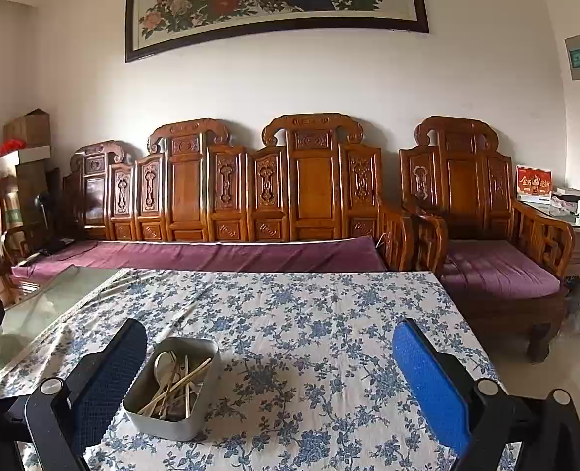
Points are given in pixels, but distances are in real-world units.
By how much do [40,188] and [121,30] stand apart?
1.241 m

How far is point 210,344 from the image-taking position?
54.2cm

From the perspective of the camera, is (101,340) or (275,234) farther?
(275,234)

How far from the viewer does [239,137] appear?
1.605m

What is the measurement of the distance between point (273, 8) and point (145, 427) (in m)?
1.838

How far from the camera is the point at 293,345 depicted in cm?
61.0

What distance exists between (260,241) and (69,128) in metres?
1.646

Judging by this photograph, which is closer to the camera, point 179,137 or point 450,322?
point 450,322

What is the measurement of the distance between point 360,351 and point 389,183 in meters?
1.167

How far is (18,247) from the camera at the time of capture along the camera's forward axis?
134.3 centimetres

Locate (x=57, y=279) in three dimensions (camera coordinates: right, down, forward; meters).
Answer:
(-0.888, 0.167, 0.907)

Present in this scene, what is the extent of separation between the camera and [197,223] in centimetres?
163.3

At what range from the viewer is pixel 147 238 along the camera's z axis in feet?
5.505

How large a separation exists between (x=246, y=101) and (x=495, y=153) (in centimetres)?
142.7

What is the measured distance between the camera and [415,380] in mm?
93

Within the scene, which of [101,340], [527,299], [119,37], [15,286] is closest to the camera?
[101,340]

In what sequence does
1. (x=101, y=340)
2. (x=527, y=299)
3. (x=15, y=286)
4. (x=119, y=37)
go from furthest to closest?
1. (x=119, y=37)
2. (x=15, y=286)
3. (x=527, y=299)
4. (x=101, y=340)

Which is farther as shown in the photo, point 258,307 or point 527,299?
point 527,299

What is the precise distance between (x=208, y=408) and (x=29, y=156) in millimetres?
2114

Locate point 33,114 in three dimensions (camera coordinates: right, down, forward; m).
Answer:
(-1.890, -0.924, 1.525)

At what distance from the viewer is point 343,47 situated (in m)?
1.391

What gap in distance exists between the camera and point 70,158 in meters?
1.745

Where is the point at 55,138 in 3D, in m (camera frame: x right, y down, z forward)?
(-1.765, -0.747, 1.714)
